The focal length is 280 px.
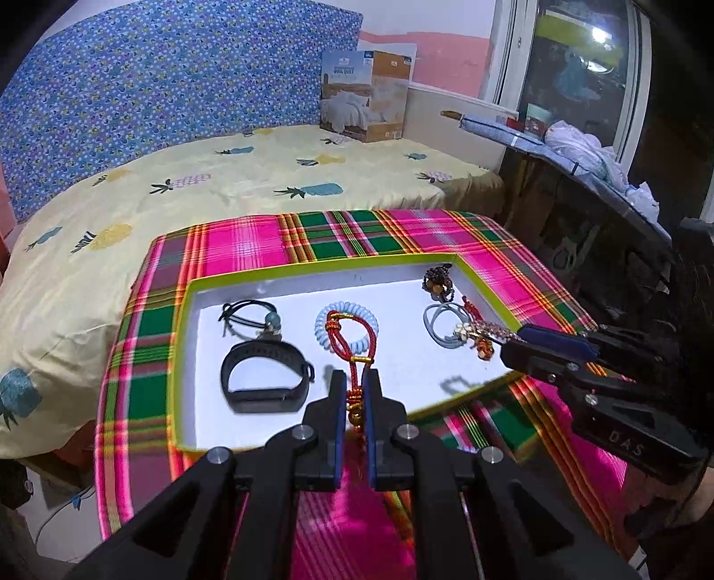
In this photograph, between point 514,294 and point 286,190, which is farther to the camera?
point 286,190

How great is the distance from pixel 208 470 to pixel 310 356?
152 millimetres

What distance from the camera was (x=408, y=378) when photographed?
20.7 centimetres

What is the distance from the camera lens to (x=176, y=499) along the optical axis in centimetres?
4.7

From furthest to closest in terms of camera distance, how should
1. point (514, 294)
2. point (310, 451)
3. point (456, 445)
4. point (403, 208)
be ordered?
point (403, 208) > point (514, 294) > point (456, 445) > point (310, 451)

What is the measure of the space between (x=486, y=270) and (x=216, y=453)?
0.36m

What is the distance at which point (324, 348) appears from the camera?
218mm

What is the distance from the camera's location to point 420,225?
400 mm

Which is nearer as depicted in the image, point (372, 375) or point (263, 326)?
point (372, 375)

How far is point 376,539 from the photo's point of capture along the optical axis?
120 mm

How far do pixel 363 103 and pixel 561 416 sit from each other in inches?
56.27

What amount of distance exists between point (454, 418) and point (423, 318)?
0.10m

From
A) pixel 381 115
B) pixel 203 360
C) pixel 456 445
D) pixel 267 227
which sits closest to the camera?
pixel 456 445

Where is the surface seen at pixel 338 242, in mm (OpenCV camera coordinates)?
(-19, -80, 336)

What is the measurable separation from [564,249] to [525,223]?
0.26m

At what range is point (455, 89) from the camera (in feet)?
3.39

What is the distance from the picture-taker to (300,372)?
19.1cm

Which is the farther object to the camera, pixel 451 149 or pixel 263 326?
pixel 451 149

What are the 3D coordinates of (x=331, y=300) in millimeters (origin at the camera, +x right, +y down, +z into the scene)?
(-20, -5, 258)

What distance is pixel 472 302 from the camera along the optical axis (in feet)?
0.91

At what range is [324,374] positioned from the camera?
7.91 inches

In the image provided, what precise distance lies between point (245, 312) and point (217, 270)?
80 mm

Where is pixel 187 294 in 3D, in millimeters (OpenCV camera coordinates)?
(-139, -10, 200)
